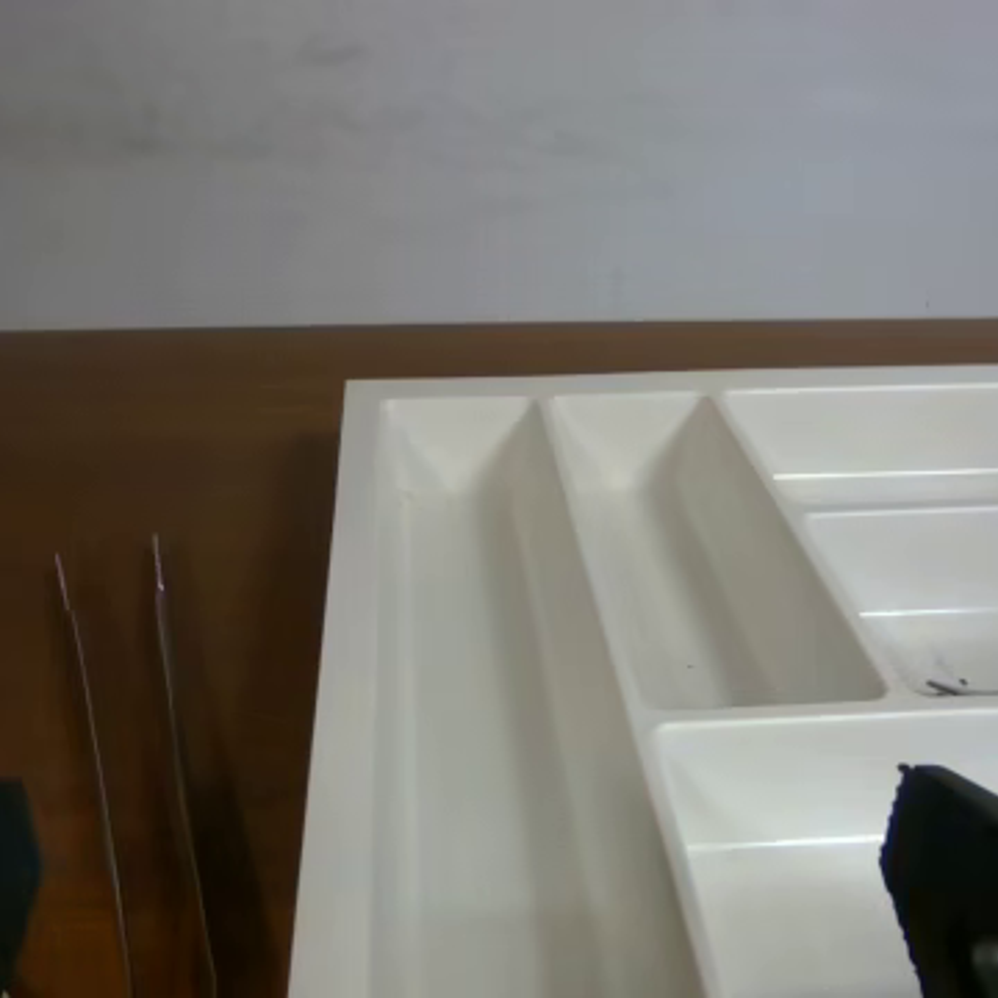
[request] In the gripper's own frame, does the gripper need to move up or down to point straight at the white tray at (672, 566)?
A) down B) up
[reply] A
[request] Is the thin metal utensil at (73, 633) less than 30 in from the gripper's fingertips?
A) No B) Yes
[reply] B
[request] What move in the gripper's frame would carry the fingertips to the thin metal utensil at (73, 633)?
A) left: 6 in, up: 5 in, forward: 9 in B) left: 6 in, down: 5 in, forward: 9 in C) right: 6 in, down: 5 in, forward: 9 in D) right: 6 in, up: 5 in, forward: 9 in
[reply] B
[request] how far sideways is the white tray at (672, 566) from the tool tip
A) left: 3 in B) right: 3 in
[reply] B
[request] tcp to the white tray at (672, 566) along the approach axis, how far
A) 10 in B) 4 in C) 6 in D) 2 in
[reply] A
